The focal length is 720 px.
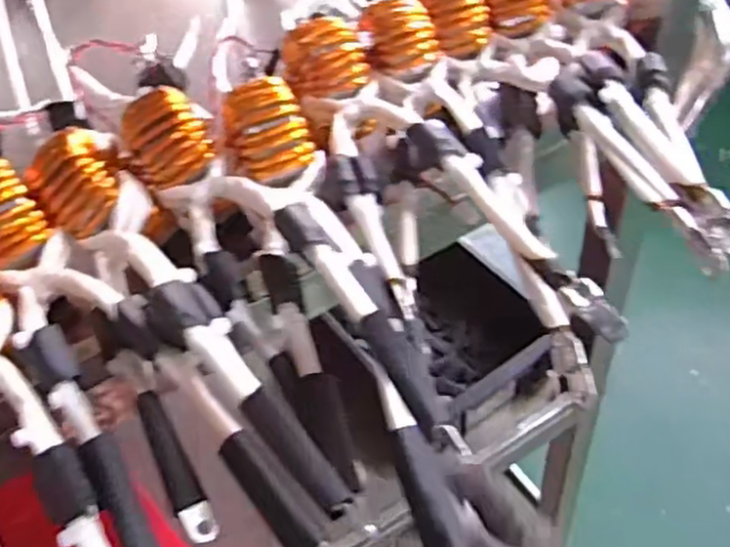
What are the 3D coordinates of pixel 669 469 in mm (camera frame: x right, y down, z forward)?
(532, 343, 1269)

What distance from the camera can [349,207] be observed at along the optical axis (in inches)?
15.23

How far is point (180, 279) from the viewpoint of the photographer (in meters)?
0.34

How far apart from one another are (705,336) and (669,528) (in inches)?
24.48

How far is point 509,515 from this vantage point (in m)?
0.39

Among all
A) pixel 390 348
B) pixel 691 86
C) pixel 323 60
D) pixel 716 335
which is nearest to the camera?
pixel 390 348

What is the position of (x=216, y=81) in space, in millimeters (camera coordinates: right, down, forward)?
(-94, -122, 460)

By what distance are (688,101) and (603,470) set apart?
0.94 metres

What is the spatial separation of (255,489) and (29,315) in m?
0.15

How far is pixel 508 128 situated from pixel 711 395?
3.246 ft

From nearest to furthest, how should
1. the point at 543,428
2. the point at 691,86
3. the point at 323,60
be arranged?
the point at 323,60 → the point at 691,86 → the point at 543,428

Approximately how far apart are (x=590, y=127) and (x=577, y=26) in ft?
0.42

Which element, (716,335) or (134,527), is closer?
(134,527)

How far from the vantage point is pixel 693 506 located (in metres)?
1.22

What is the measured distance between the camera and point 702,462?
1236 millimetres

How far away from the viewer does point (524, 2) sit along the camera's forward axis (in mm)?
478

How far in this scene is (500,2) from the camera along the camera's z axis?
0.48m

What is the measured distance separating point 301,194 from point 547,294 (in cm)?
14.0

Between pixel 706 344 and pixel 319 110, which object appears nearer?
pixel 319 110

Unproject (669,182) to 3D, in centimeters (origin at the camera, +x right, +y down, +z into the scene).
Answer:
(14.6, -4.4, 34.8)

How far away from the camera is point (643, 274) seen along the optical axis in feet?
5.77

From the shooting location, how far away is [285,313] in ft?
1.16

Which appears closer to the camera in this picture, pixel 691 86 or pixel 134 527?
pixel 134 527
